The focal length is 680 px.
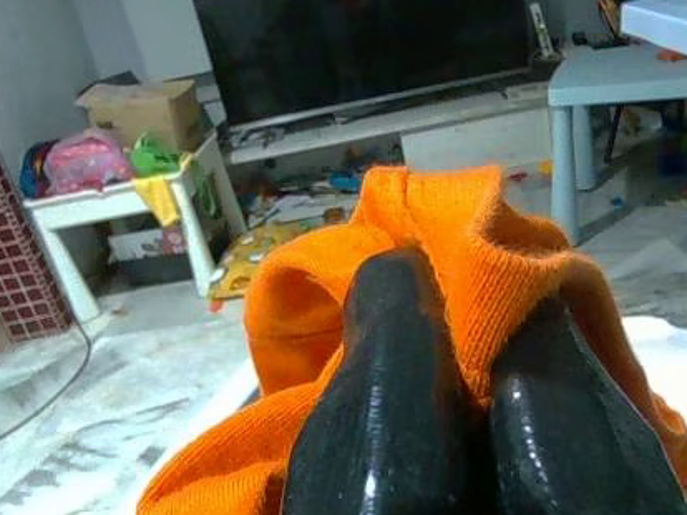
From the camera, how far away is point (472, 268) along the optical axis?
68 mm

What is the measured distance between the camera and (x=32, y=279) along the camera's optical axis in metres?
1.777

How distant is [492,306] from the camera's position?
6.5 centimetres

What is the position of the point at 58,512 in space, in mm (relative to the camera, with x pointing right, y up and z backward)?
(-500, -450, -1236)

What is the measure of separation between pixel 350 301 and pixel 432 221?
0.017m

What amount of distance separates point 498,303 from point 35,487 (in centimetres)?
144.0

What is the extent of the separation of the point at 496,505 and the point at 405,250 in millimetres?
35

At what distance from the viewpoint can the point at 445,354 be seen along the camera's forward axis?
0.064 m

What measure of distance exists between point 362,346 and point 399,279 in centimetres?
1.1

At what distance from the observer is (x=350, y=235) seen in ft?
0.371

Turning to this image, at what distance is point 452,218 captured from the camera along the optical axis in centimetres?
8.2

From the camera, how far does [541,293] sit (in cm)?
6.8

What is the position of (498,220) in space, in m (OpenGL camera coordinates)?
(0.019, 0.004, -0.079)

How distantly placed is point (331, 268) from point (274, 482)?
0.035m

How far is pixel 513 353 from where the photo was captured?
0.206 ft

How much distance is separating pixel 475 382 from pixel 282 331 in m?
0.068

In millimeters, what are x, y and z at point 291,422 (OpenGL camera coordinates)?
(-7, -22, -92)

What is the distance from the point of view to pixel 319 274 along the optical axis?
4.29 inches
